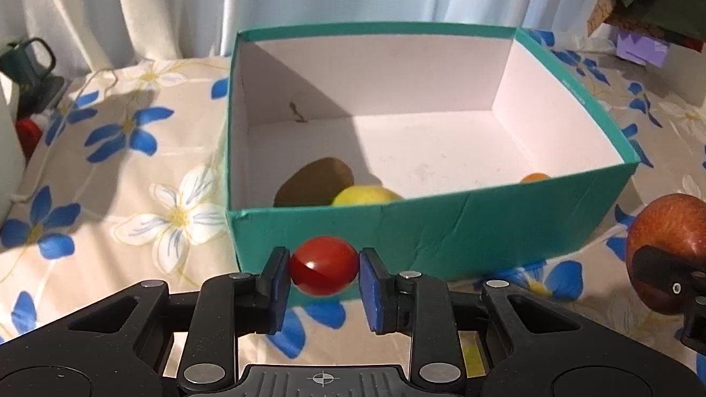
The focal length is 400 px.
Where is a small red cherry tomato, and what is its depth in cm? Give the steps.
Location: (323, 272)
Edge pixels: (323, 236), (323, 296)
Apparent size = 296 - 236 = 60 px
Actual size ≈ 2.1 cm
Depth = focal length · actual size / apparent size = 400 · 2.1 / 60 = 14.0 cm
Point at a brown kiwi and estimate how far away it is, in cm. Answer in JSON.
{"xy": [318, 180], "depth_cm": 30.2}
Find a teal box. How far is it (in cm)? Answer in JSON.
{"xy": [428, 231], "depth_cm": 21.8}
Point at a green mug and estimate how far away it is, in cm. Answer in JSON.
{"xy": [30, 65], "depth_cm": 43.0}
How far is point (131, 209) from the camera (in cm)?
32.3
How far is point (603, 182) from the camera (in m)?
0.225
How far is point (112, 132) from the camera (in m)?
0.398
